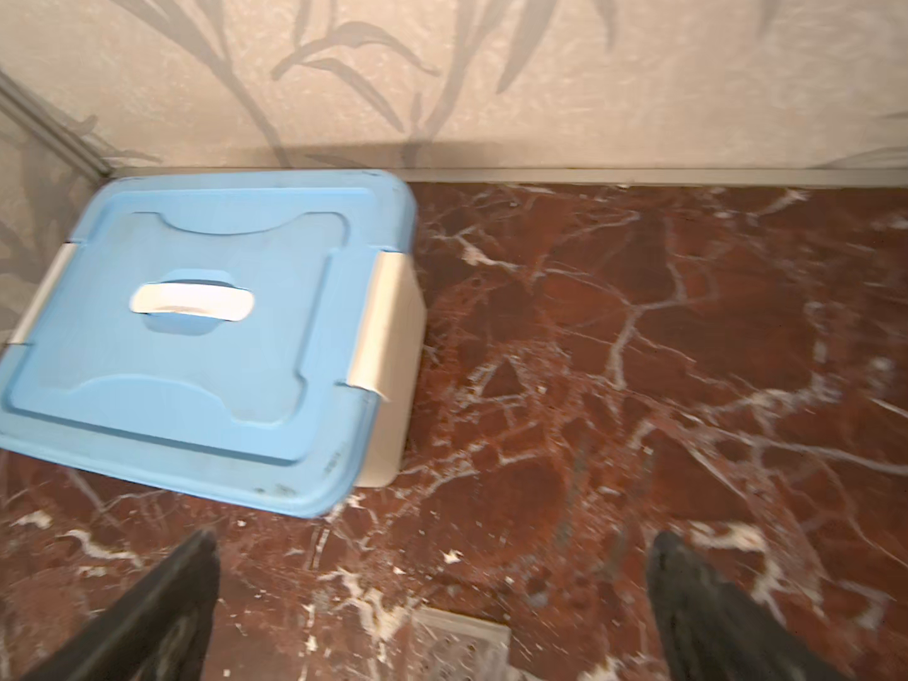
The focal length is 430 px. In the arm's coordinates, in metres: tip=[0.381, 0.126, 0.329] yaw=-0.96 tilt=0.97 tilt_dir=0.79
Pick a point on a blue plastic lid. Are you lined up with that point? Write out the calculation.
Blue plastic lid: at (205, 406)
Where the gripper would land if lowered vertically: (515, 545)
Offset right in the image ≈ -0.188 m
Offset up in the image ≈ 0.079 m
Image right, in the arm's axes = (cos(yaw), sin(yaw)) = (cos(-0.96), sin(-0.96)) = (0.574, -0.819)
Image up, in the arm's axes = (-sin(yaw), cos(yaw)) = (0.819, 0.574)
Move = offset right · image right + offset up · image up = -0.188 · (0.574, -0.819) + 0.079 · (0.819, 0.574) = (-0.043, 0.199) m
Target = tip + move = (0.381, 0.126) + (-0.043, 0.199) = (0.338, 0.325) m
Distance to move = √((-0.043)² + 0.199²) = 0.204 m
Lined up (within 0.02 m)? 0.204 ≥ 0.02, so no
